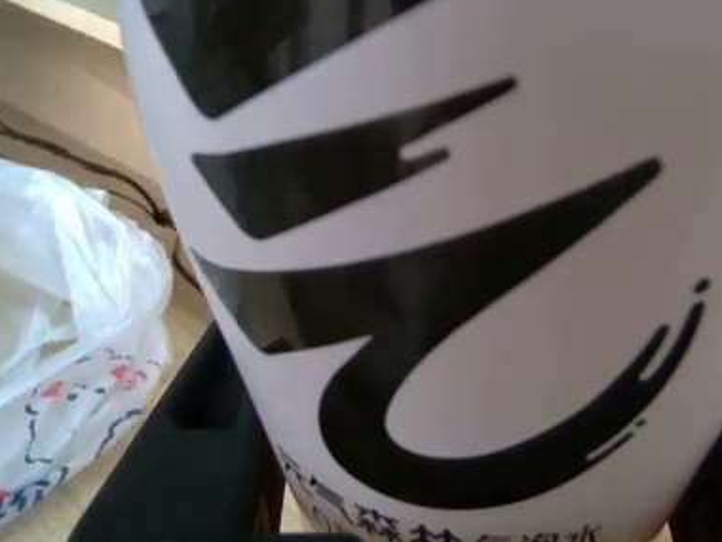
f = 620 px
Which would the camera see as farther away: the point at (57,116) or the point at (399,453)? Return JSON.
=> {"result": "point at (57,116)"}
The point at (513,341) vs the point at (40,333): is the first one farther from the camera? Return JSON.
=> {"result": false}
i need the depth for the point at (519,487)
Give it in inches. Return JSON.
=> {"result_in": 2.5}
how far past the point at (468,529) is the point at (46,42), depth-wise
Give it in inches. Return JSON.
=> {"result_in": 21.0}
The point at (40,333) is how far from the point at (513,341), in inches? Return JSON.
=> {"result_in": 15.1}
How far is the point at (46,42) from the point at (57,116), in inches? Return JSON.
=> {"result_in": 2.8}
